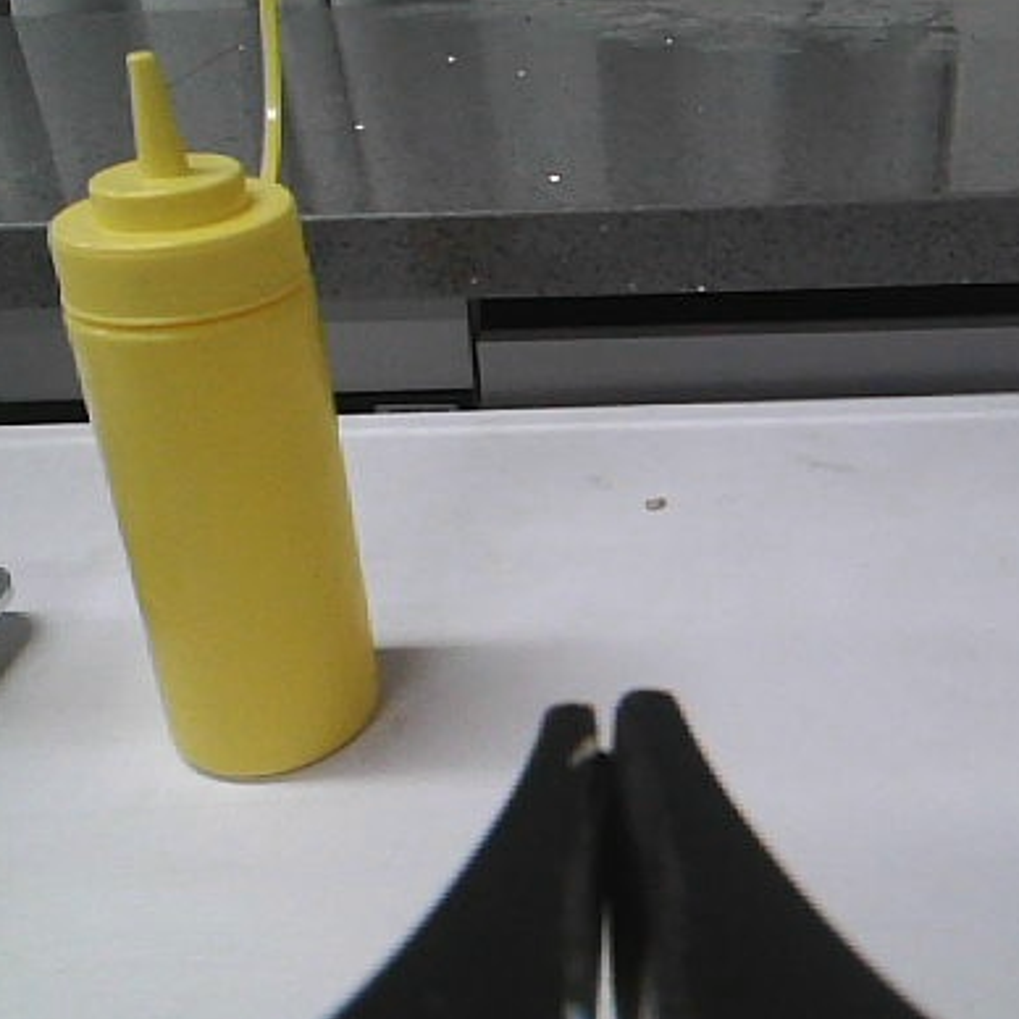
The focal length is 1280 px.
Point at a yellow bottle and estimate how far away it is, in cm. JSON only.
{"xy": [182, 261], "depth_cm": 29.9}
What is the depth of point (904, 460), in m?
0.52
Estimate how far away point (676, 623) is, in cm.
42.6
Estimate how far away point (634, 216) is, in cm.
53.2
